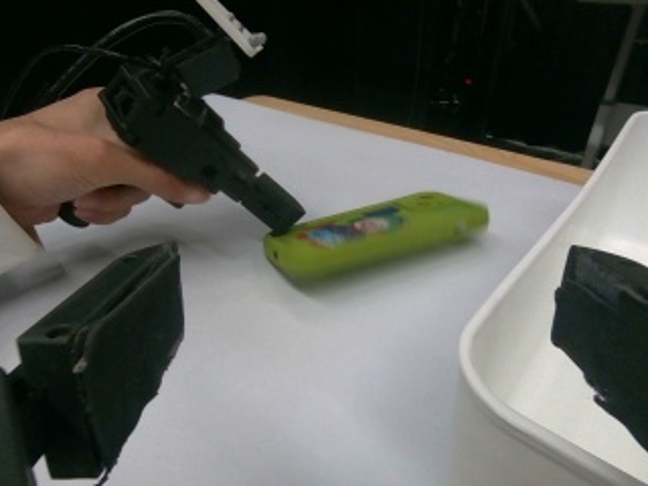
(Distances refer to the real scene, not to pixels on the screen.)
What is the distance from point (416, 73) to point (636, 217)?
4.430 ft

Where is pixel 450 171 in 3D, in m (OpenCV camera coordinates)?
(0.124, -0.070, 0.431)

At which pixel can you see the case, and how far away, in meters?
(381, 235), 0.287 meters

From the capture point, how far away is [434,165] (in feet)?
1.456

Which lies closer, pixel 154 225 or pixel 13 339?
pixel 13 339

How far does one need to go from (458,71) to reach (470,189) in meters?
1.728

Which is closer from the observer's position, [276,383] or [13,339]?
[276,383]

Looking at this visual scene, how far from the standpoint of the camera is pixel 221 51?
0.792 ft

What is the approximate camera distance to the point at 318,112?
653 mm

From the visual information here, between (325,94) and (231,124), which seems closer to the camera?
(231,124)

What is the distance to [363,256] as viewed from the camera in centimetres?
28.3

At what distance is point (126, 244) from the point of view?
0.328 metres

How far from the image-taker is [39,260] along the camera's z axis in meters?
0.311

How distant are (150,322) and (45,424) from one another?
22 millimetres

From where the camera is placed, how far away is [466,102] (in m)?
1.911

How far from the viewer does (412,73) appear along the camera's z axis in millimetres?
1527

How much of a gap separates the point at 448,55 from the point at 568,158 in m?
0.719

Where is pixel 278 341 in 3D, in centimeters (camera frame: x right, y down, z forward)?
(-2.5, 5.4, 24.4)
